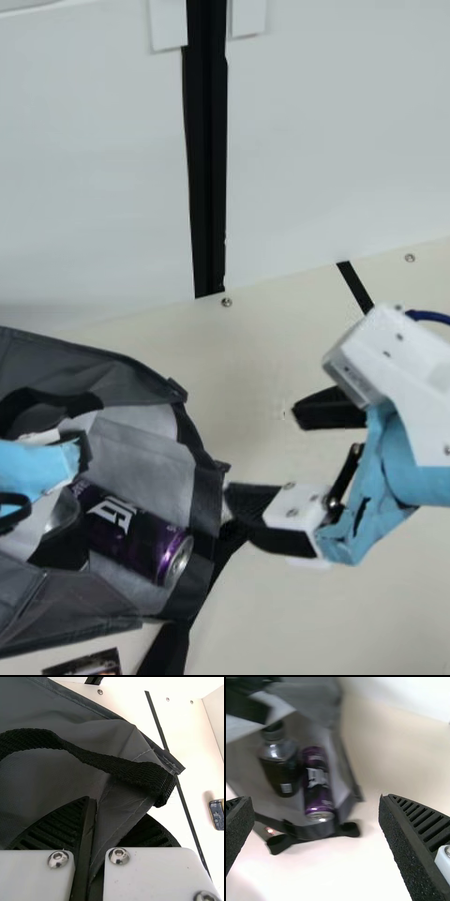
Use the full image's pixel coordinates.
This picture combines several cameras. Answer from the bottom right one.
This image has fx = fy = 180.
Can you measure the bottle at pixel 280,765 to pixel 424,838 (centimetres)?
28.2
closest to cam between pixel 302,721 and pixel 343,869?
pixel 343,869
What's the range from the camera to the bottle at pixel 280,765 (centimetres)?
31.6
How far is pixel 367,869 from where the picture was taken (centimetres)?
32.3
